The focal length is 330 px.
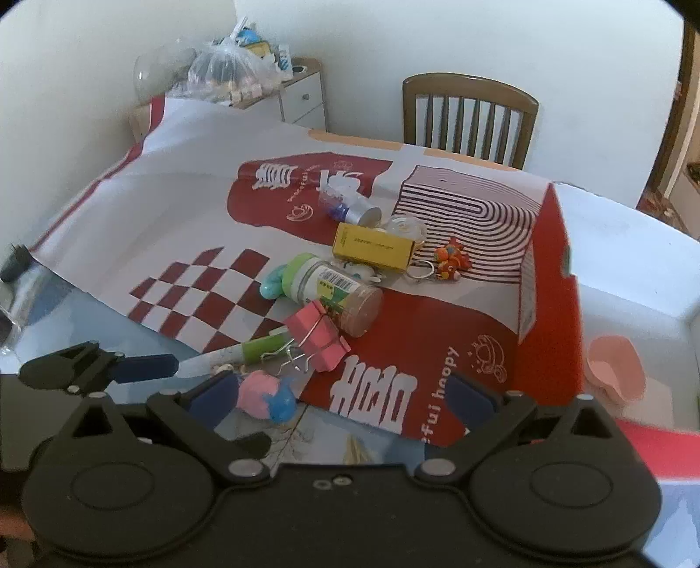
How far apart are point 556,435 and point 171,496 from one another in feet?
0.273

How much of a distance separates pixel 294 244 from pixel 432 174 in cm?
23.4

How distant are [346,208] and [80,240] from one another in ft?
1.549

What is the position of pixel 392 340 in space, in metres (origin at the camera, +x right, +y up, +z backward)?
(0.040, -0.035, -0.270)

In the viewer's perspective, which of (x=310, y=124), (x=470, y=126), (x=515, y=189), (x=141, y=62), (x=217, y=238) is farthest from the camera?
(x=310, y=124)

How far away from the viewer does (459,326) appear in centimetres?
27.2

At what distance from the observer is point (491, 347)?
0.842 feet

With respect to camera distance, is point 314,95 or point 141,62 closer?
point 141,62

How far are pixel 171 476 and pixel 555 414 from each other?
0.314 ft

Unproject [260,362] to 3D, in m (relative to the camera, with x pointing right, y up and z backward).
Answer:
(-0.070, -0.054, -0.263)

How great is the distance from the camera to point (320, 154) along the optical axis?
496mm

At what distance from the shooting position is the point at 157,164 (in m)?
0.559

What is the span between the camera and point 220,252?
13.87 inches

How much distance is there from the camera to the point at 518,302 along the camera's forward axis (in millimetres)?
284

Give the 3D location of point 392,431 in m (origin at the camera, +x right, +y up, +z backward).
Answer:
(0.035, -0.096, -0.220)

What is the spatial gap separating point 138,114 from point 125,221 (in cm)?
46.4

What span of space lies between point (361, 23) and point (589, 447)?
4.000 feet

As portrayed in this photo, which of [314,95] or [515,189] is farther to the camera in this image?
[314,95]

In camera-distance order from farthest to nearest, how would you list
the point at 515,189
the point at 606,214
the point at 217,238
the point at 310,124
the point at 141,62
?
the point at 310,124
the point at 141,62
the point at 515,189
the point at 217,238
the point at 606,214

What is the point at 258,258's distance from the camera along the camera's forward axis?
1.108 ft

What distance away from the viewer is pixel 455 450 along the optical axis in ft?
0.200

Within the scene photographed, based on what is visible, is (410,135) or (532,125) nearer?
(532,125)

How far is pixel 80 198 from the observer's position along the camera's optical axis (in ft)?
1.801
